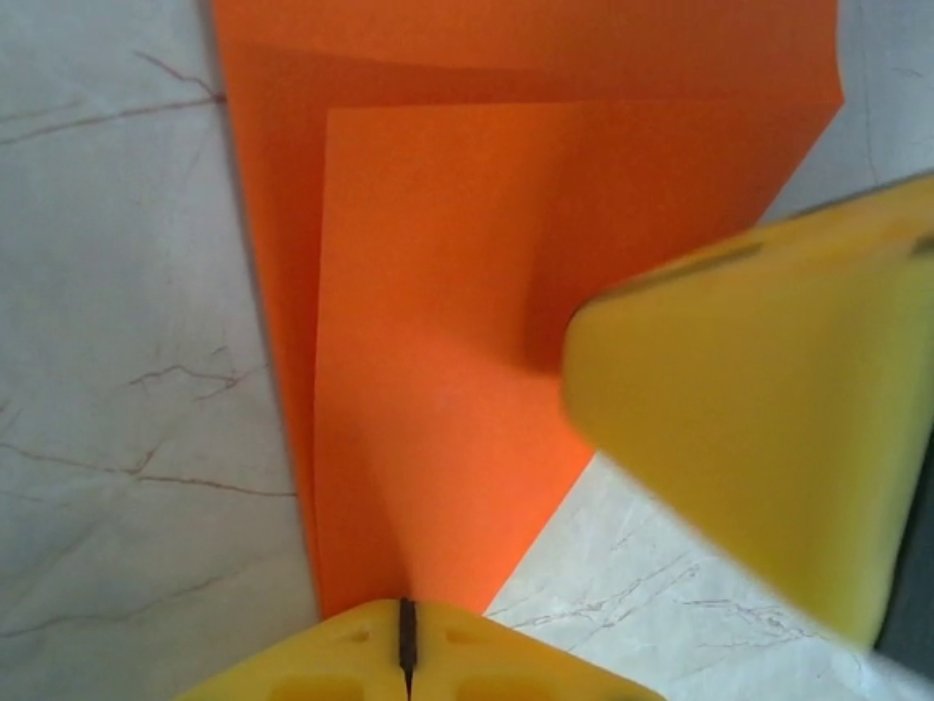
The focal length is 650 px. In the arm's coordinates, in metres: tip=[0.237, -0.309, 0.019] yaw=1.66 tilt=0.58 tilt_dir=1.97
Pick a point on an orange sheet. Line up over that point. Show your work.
Orange sheet: at (430, 330)
Spot straight below the gripper: (399, 629)
Offset right in the picture ≈ 0.003 m
Offset up in the picture ≈ 0.045 m
Picture right, in the arm's axes = (cos(yaw), sin(yaw)) = (cos(1.66), sin(1.66)) = (-0.089, 0.996)
Picture up, in the arm's axes = (-sin(yaw), cos(yaw)) = (-0.996, -0.089)
Move = offset right × picture right + offset up × picture up = 0.003 × (-0.089, 0.996) + 0.045 × (-0.996, -0.089) = (-0.045, -0.001) m
Target = tip + move = (0.237, -0.309) + (-0.045, -0.001) = (0.192, -0.310) m
Length of the move = √((-0.045)² + (-0.001)²) = 0.045 m
Lined up already (within 0.02 m)? 0.045 ≥ 0.02, so no
